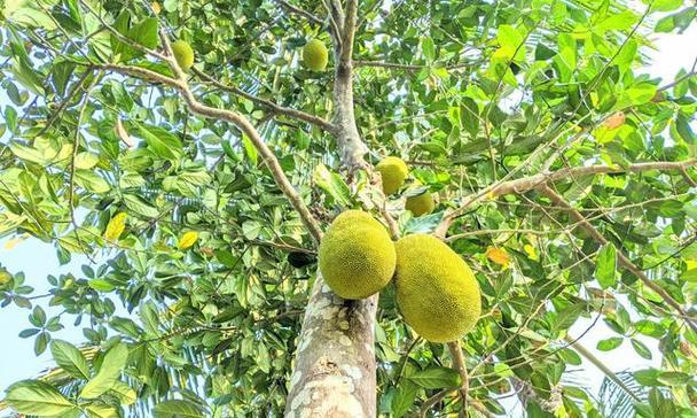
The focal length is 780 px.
The image puts the jackfruit located at (435, 288) at a depth of 7.9 feet.
The range from the camera to the green leaf located at (436, 378) is 9.0 feet.
Seen from the camera, the tree branch located at (561, 176) lies at a depth of 10.0 feet.
Compared with the point at (347, 317), the thick branch located at (269, 103) is farther from the lens by 4.2 feet.
